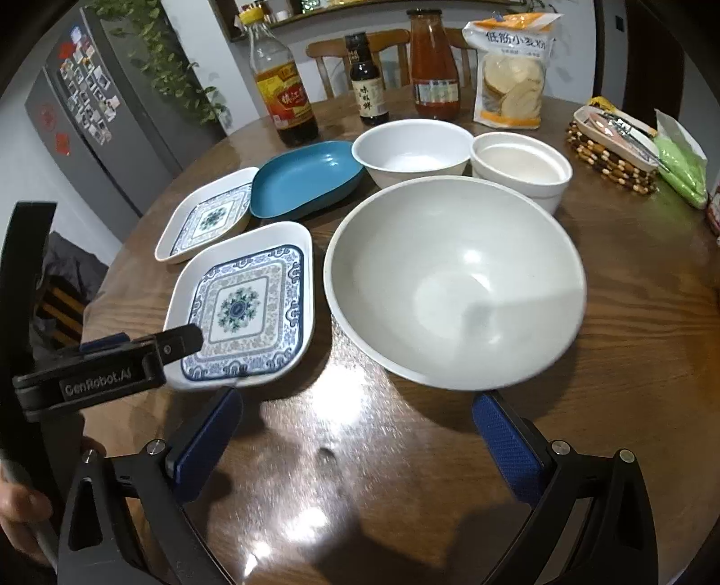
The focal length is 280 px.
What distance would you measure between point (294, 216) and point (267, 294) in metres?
0.082

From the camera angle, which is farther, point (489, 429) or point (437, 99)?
point (437, 99)

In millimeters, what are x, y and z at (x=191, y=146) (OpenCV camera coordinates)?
(-801, -775, 994)

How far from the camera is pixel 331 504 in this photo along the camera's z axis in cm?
13.2

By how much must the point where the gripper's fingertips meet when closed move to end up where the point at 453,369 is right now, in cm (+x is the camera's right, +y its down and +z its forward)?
(5.0, -0.4, 1.0)

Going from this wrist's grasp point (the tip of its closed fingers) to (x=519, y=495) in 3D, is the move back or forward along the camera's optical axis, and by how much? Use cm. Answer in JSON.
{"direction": "back", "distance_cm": 6.8}

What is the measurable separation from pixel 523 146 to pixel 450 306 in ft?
0.546

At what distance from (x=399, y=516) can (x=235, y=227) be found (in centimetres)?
28.6

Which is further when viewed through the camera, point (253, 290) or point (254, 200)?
point (254, 200)

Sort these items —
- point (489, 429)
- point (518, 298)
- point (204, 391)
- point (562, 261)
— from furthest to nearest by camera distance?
point (204, 391) → point (518, 298) → point (562, 261) → point (489, 429)

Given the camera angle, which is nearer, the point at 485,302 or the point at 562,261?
the point at 562,261

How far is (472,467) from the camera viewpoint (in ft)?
0.420

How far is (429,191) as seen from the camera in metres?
0.180

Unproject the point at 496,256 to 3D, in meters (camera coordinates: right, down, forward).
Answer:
(0.096, -0.036, 0.173)

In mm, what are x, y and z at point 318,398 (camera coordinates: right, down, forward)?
(-25, 58, 170)

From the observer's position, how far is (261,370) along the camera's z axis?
0.186 m

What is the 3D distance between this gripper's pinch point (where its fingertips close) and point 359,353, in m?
0.052

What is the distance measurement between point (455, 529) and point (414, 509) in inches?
1.09

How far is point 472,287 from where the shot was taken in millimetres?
178

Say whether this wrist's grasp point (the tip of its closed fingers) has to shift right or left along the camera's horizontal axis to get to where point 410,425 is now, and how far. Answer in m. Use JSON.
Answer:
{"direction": "right", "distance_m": 0.029}

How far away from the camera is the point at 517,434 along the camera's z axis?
7.3 centimetres

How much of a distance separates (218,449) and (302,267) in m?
0.169

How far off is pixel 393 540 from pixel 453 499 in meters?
0.042

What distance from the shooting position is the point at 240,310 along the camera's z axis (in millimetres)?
219

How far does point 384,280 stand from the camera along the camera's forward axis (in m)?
0.182

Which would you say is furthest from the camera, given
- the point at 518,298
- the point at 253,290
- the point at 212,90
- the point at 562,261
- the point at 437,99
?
the point at 212,90

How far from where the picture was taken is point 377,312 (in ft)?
0.533
